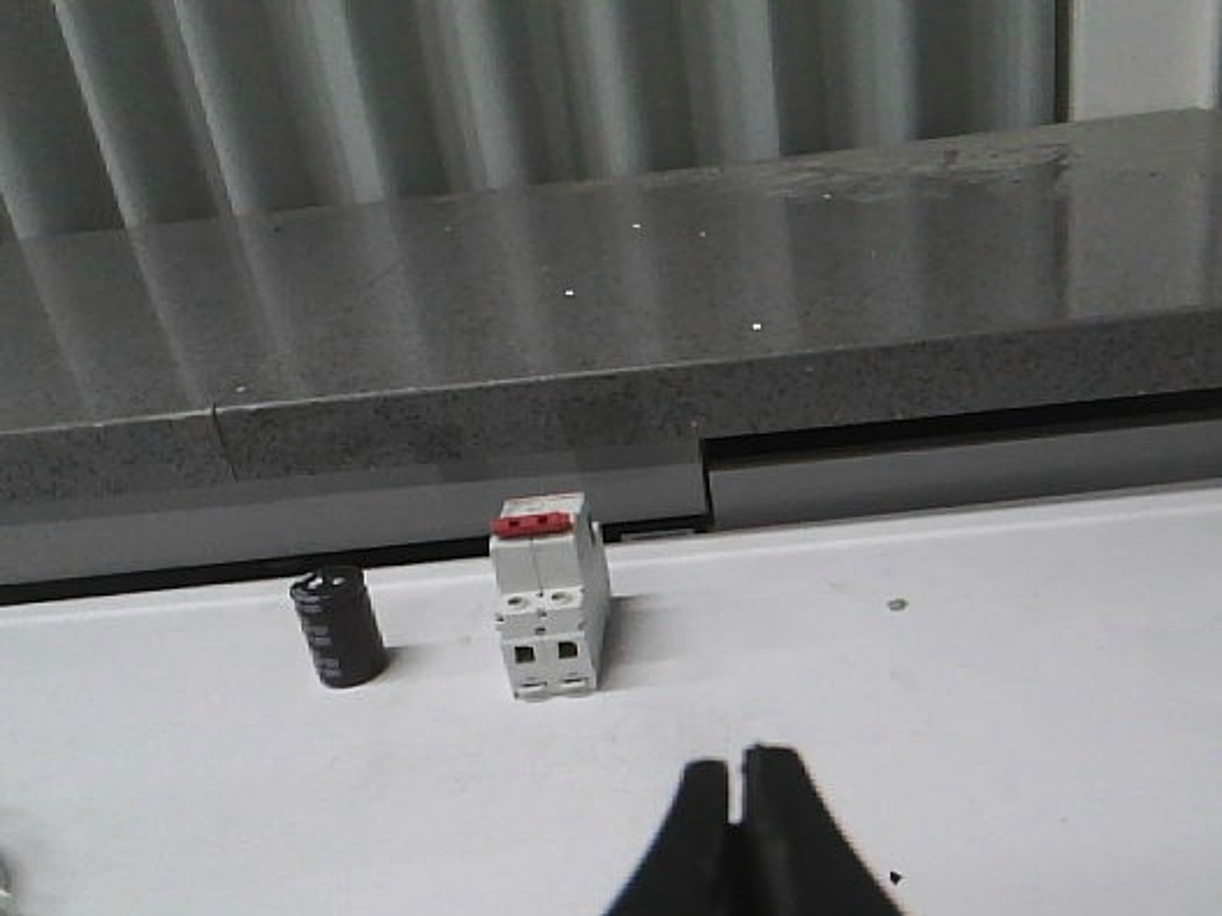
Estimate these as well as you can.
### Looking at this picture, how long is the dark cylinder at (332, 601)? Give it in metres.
0.052

